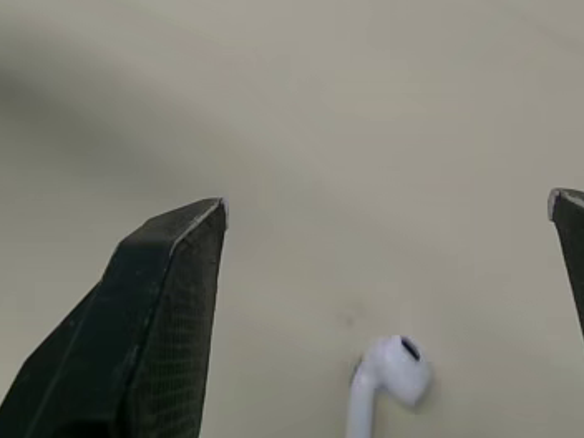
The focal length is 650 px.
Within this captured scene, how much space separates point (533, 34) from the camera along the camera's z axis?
24.0cm

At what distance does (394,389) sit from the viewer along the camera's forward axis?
15.6cm

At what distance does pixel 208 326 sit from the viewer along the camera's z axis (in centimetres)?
9.0

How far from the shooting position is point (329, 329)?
0.164 metres

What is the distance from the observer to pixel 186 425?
79 millimetres

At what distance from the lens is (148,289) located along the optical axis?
0.072 metres

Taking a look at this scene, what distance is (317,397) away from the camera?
0.507ft

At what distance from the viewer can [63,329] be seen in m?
0.070
